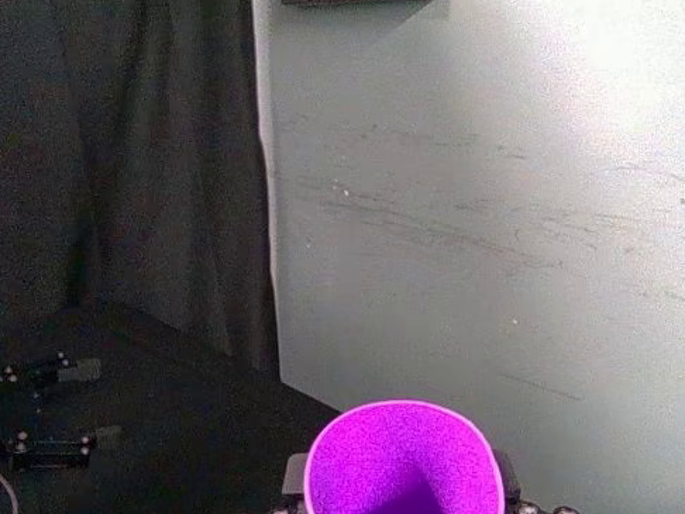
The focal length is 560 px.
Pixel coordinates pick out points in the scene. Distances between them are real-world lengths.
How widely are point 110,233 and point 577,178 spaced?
0.721 meters

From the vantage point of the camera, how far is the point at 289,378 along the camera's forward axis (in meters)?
1.158

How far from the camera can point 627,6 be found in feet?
2.010

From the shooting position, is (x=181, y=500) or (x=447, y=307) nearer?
(x=181, y=500)

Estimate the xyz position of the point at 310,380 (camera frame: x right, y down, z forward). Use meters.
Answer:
(-0.063, 0.250, 1.113)

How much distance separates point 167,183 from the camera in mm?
957

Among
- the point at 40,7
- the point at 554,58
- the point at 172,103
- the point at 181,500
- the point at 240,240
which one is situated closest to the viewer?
the point at 181,500

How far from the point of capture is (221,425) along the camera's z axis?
23.95 inches

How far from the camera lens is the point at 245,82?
0.952 meters

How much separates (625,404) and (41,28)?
95.2 centimetres

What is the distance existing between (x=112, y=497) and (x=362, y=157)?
1.960 ft

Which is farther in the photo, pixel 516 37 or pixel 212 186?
pixel 212 186

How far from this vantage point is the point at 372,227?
3.010 ft

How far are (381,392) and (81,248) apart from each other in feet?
1.842

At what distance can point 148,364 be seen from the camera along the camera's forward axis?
733 millimetres

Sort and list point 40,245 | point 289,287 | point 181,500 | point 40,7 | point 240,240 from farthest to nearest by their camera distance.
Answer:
1. point 289,287
2. point 240,240
3. point 40,245
4. point 40,7
5. point 181,500

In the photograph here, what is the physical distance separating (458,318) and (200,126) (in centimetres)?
53.6

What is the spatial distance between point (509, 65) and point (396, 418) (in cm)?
65.8

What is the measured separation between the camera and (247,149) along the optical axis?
979mm

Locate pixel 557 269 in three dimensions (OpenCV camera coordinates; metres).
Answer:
(0.288, 0.017, 0.733)

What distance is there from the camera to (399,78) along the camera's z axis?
81.9 cm

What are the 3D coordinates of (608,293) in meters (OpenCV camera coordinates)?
(0.341, 0.047, 0.699)

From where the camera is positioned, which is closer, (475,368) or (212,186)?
(475,368)
